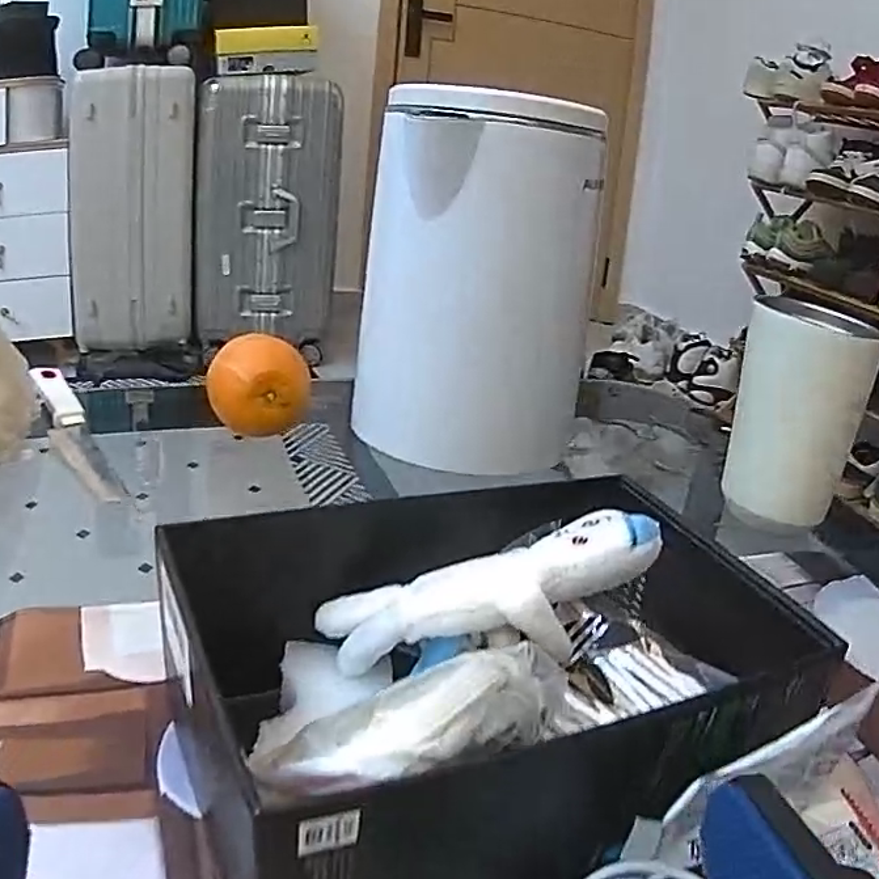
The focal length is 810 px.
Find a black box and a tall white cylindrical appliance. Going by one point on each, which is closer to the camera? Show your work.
Black box: pixel (470, 850), depth ≈ 17.6 cm
Tall white cylindrical appliance: pixel (491, 181), depth ≈ 39.3 cm
Comparison: 17.6 < 39.3
Closer: black box
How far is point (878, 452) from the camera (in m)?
1.497
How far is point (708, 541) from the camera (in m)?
0.256
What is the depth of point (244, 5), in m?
1.634
